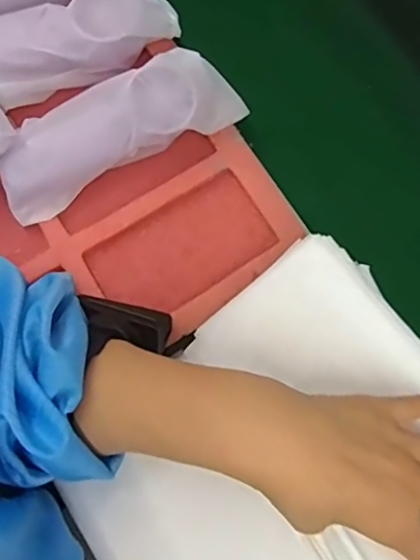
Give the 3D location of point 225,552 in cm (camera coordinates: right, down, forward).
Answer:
(0.8, 17.7, 39.1)

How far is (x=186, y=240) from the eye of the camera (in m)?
0.43

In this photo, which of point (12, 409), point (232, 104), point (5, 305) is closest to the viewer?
point (12, 409)

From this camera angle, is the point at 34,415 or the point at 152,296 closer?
the point at 34,415

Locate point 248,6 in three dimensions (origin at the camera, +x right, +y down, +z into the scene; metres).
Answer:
(0.037, -0.267, 0.509)

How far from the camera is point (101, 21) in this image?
15.87 inches

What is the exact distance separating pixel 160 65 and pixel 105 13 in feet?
0.23

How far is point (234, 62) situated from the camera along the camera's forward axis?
1.745 feet

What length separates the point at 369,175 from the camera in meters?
0.56

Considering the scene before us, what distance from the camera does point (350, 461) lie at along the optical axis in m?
0.30

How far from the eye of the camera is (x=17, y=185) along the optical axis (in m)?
0.40

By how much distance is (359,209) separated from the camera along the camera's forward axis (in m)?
0.57

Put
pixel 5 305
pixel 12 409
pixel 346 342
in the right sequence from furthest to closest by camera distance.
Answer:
1. pixel 346 342
2. pixel 5 305
3. pixel 12 409

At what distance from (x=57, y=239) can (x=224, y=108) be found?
0.17m

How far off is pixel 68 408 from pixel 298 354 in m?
0.16

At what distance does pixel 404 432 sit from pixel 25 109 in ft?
1.16

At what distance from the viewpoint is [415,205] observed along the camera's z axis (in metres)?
0.55

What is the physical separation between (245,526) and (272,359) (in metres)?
0.11

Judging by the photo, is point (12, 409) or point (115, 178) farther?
point (115, 178)

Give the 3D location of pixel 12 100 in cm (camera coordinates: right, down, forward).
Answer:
(-15.8, -14.4, 41.2)

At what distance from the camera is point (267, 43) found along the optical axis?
529 millimetres

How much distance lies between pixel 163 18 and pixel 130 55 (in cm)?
4.2
